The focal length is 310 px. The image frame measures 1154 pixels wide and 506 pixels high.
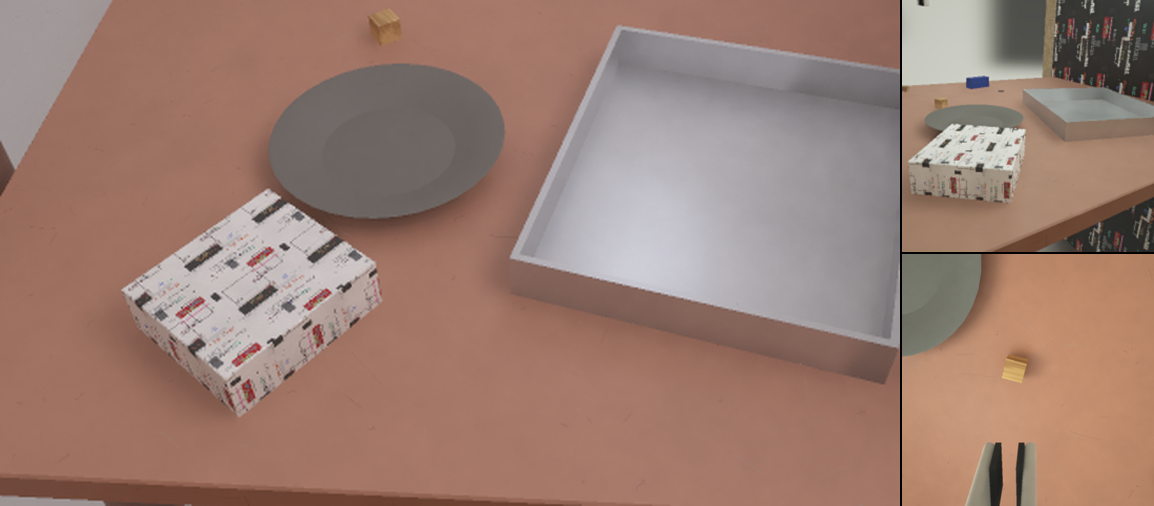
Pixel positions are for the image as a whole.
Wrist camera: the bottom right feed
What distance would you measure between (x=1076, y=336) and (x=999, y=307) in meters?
0.10

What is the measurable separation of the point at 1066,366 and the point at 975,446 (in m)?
0.16

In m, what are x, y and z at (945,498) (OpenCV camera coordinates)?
(-0.113, 0.163, 0.426)

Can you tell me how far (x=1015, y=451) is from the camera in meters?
0.40

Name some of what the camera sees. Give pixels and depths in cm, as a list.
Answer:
- block (1014, 368): 34.6 cm
- plate (920, 299): 34.8 cm

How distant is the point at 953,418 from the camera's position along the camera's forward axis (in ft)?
1.28

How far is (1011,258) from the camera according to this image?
33.5 centimetres

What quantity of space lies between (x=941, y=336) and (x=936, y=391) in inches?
3.00

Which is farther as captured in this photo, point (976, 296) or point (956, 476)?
point (956, 476)

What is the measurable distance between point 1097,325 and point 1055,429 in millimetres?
139

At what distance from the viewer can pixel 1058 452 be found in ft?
1.31

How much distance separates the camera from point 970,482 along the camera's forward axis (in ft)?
1.37

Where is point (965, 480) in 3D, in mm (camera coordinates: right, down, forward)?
(-84, 135, 416)

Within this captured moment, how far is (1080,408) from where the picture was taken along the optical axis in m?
0.38

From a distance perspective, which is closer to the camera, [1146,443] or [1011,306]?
[1011,306]

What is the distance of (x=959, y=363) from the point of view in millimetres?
371

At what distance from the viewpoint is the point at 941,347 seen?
366mm
